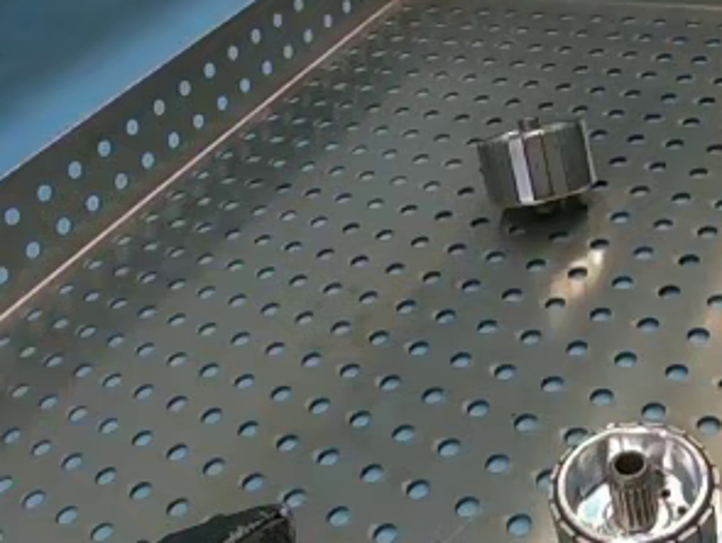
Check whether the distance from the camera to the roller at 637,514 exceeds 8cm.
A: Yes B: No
A

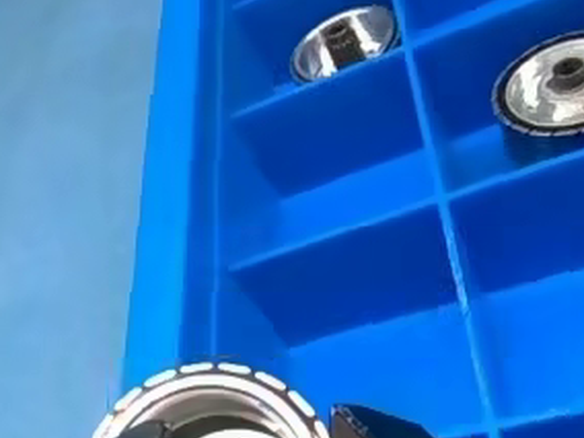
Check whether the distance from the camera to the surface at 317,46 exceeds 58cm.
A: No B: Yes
A

